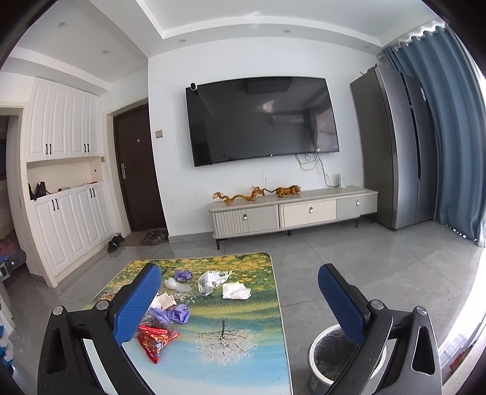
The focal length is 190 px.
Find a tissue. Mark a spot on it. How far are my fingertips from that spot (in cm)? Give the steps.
Where the fingertips would meet: pixel (241, 263), depth ~ 12.9 cm
Tissue: pixel (235, 291), depth ~ 46.5 cm
Ahead = object depth - fingertip depth = 46.5 - 12.9 = 33.6 cm
Right of the fingertips ~ -1.1 cm
Down from the fingertips ~ 17.5 cm
Straight-line distance = sqrt(ahead**2 + right**2 + down**2) = sqrt(33.6**2 + (-1.1)**2 + 17.5**2) = 37.9 cm
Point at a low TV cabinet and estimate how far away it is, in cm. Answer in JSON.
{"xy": [292, 210], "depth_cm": 171.8}
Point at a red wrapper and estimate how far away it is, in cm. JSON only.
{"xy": [155, 337], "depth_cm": 28.7}
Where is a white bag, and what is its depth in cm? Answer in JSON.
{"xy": [210, 281], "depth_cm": 46.7}
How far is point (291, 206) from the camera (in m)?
1.71
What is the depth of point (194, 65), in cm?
161.3
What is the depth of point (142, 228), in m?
2.75
